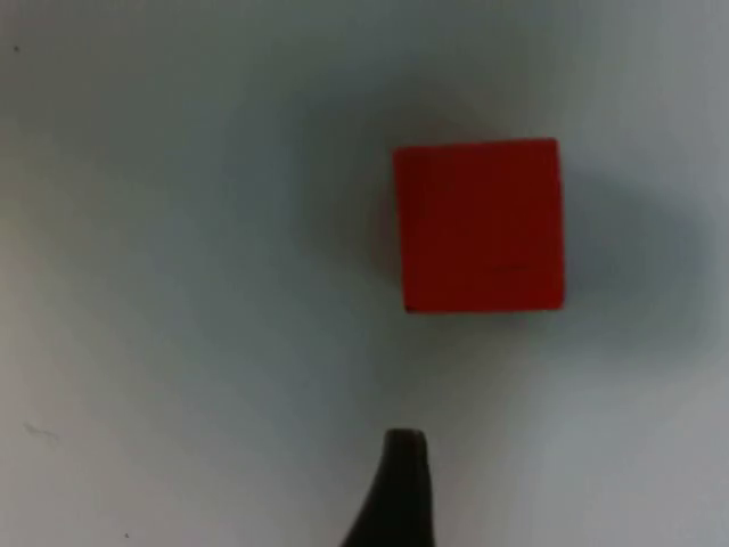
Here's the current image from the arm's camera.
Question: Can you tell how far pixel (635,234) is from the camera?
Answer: 24.9 cm

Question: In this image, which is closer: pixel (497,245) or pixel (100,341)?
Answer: pixel (497,245)

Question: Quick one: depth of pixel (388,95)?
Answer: 25.7 cm

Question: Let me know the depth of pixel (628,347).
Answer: 25.3 cm

